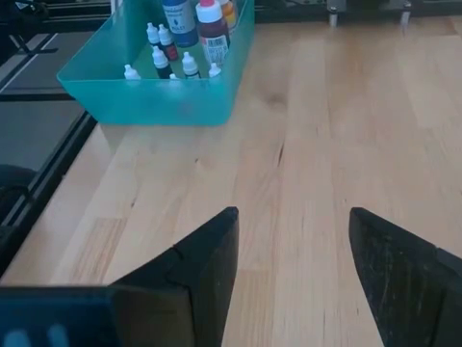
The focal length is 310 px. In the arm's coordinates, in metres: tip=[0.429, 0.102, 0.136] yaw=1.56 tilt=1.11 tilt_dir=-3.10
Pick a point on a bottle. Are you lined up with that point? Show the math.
Bottle: at (213, 23)
Going straight down, the gripper lands at: (305, 339)
Offset right in the picture ≈ -0.077 m
Offset up in the picture ≈ 0.293 m
Picture right, in the arm's axes = (cos(yaw), sin(yaw)) = (cos(1.56), sin(1.56)) = (0.011, 1.000)
Picture up, in the arm's axes = (-sin(yaw), cos(yaw)) = (-1.000, 0.011)
Move = offset right × picture right + offset up × picture up = -0.077 × (0.011, 1.000) + 0.293 × (-1.000, 0.011) = (-0.294, -0.074) m
Target = tip + move = (0.429, 0.102) + (-0.294, -0.074) = (0.135, 0.028) m
Length of the move = √((-0.294)² + (-0.074)²) = 0.303 m
Lined up (within 0.02 m)? 0.303 ≥ 0.02, so no
